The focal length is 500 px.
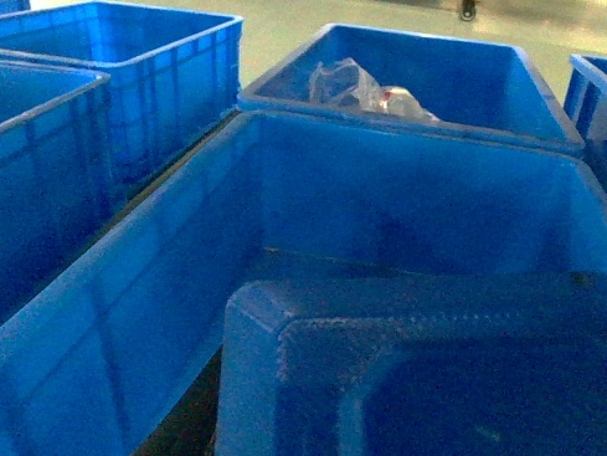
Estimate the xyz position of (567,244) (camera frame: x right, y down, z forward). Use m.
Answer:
(0.221, 0.014, 0.402)

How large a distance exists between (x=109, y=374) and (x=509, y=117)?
0.678m

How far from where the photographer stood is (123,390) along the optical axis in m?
0.317

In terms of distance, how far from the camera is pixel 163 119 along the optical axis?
0.717 metres

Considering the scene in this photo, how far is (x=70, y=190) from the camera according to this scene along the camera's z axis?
0.528 metres

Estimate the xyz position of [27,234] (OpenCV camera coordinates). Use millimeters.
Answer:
(-249, 5, 477)

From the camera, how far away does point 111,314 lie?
29.2cm

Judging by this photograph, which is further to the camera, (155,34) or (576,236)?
(155,34)

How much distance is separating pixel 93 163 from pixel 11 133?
12.7cm

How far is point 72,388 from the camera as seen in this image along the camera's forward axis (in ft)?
0.876

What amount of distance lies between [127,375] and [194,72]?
56.9cm

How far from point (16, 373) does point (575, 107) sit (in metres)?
0.821

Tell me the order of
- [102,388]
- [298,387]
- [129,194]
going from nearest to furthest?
[298,387] < [102,388] < [129,194]

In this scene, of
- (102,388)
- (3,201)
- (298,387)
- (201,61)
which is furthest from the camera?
(201,61)

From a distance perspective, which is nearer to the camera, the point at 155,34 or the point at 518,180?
the point at 518,180

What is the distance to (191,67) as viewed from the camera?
771 mm

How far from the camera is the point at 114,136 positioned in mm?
620

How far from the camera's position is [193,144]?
2.714ft

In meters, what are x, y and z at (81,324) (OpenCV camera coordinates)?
(-0.112, 0.049, 0.266)

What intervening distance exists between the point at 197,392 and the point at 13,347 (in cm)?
17.7

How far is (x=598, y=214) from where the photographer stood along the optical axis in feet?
1.157

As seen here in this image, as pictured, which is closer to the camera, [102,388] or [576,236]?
[102,388]

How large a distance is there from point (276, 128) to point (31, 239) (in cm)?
24.8
